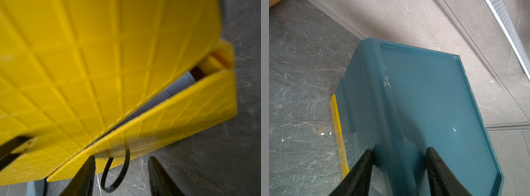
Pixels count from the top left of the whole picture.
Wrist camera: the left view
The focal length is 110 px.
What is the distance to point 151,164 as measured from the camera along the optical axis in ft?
0.298

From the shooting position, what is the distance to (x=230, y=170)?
83 mm

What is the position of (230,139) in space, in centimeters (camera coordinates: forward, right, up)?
(8.7, 7.4, -2.9)

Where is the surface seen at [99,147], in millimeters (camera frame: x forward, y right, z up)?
(78, -23, -34)

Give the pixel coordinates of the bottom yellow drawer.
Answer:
(183, 110)

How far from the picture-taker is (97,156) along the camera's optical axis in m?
0.093

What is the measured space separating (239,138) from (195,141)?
2.8cm

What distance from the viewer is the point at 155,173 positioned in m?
0.080

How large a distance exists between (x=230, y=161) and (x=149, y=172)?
59 millimetres

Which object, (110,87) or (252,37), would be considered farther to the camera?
(252,37)

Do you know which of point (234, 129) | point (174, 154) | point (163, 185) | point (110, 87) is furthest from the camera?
point (174, 154)

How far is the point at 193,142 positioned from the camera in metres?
0.101

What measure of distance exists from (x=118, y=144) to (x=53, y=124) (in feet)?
0.147

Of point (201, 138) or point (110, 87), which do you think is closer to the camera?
point (110, 87)

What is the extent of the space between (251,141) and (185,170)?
0.165 ft

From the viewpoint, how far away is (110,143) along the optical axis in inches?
2.93

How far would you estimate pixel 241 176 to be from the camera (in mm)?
79

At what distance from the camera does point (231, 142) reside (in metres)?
0.086
